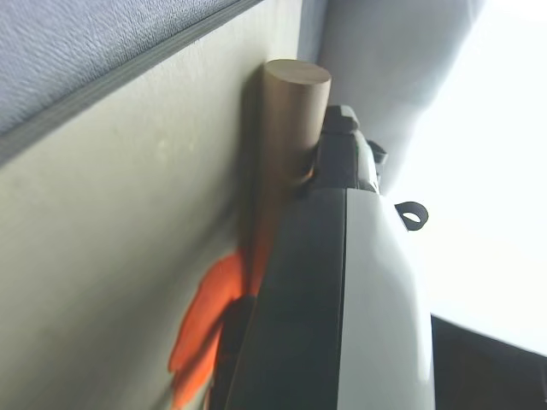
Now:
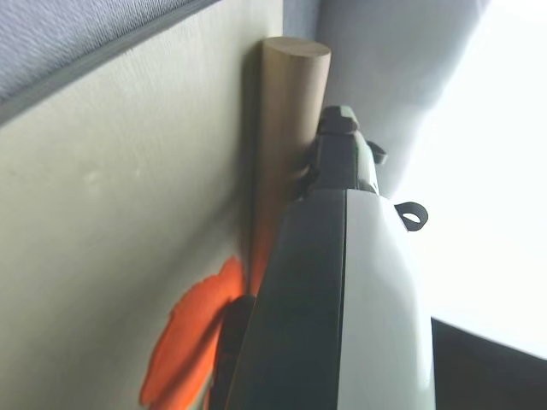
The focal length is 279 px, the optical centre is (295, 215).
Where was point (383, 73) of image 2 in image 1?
[382, 75]
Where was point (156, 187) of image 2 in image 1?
[195, 166]
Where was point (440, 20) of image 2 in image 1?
[436, 26]
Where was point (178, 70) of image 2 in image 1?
[219, 62]
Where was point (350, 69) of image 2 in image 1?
[352, 71]
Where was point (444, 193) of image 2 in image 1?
[438, 190]
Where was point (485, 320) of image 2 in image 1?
[477, 315]
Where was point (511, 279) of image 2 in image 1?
[502, 273]
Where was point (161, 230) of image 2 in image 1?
[195, 206]
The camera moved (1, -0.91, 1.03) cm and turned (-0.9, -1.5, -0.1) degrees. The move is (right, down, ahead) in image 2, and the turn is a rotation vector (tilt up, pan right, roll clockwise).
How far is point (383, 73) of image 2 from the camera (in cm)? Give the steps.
Same point in image 1: (382, 75)
Lens distortion: small
Without the rotation = (382, 75) rotated by (0.9, 1.5, 0.1) degrees = (391, 68)
Parallax in x = 391 - 383 = 8 px, too small to triangulate
Depth: about 20.9 cm
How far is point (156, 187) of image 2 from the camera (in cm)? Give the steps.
Same point in image 1: (195, 166)
Lens distortion: small
Without the rotation = (195, 166) rotated by (0.9, 1.5, 0.1) degrees = (203, 162)
Parallax in x = 203 - 156 = 47 px
Pixels from centre = 203 - 295 = -92 px
Depth = (focal length * move right - pixels from centre * move ahead) / parallax = (279 * 1 - (-92) * 1.03) / 47 = (279 - (-94.76)) / 47 = 373.76 / 47 = 8.0 cm
